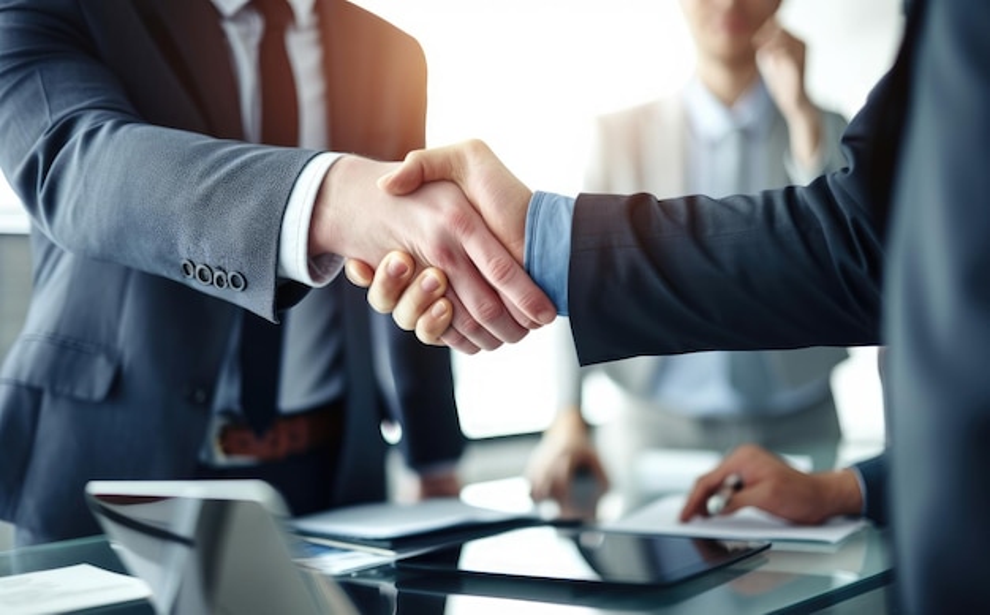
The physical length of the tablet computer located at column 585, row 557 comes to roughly 25.0 cm.
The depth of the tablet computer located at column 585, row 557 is 98.4 cm.
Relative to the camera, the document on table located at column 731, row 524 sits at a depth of 112.7 cm.
